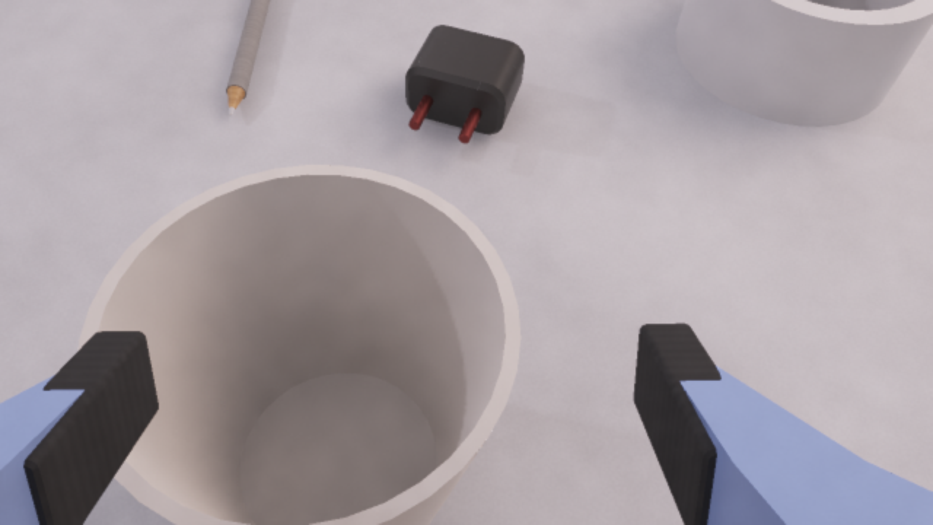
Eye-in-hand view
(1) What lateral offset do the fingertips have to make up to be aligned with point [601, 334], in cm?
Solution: Best guess: 5.6 cm right.
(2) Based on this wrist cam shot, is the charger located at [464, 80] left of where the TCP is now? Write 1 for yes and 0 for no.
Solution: 0
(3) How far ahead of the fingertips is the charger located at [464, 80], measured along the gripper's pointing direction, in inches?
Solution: Around 6.7 in to go.
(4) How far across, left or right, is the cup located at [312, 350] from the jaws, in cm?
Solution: Around 3.1 cm left.
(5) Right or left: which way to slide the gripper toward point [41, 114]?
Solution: Left, that's it.
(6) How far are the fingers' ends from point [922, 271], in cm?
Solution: Close to 21.8 cm.
